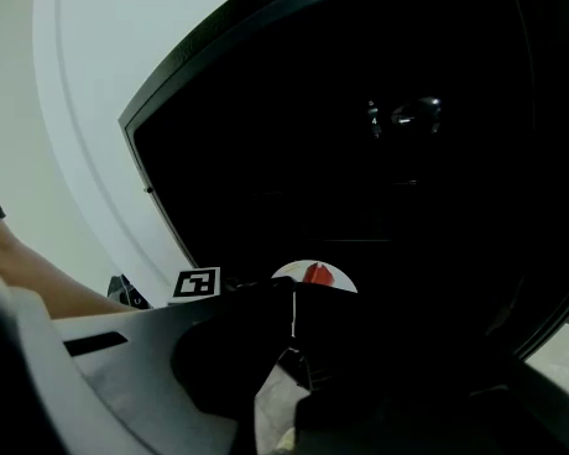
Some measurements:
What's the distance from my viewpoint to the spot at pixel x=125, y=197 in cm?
49.4cm
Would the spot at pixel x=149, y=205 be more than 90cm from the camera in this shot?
no
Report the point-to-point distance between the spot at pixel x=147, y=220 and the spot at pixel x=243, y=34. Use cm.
65.8cm
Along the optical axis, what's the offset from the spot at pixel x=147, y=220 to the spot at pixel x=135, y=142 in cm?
-37.0cm
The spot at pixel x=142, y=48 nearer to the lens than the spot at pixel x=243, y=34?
no
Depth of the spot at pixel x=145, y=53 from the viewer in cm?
36.2cm
